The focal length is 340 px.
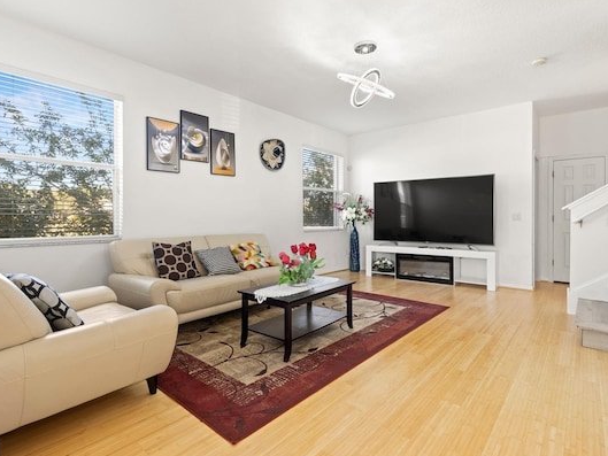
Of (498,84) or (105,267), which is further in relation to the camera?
(498,84)

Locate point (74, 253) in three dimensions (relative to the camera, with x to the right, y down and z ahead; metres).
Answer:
(-2.19, 0.24, 3.11)

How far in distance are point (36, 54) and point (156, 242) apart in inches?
78.4

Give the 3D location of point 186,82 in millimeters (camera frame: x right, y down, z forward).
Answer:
(-1434, -1779, 4051)

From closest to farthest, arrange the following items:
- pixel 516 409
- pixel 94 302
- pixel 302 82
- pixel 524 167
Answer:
pixel 516 409, pixel 94 302, pixel 302 82, pixel 524 167

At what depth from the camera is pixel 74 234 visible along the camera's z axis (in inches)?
125

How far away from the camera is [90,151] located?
3.27 meters

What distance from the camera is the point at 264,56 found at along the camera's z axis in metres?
3.47

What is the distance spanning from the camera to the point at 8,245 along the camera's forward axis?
2.72 meters

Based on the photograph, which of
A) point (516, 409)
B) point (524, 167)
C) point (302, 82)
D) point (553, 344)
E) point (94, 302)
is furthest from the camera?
point (524, 167)

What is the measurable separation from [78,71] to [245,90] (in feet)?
6.29

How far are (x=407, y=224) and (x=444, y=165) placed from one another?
1.15 metres

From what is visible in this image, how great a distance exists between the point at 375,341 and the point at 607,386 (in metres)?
1.48

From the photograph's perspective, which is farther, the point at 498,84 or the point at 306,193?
the point at 306,193

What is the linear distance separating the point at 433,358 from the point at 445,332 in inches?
27.0

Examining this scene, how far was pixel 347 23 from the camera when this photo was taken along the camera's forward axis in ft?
9.54

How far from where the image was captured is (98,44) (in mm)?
3156

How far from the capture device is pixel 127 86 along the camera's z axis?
3.49 m

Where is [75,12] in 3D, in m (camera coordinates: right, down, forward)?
(-1.86, -1.76, 2.63)

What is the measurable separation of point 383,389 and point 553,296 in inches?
154

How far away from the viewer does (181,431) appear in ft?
5.71

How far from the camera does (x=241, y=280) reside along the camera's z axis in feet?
11.7

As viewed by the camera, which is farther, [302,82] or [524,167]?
[524,167]
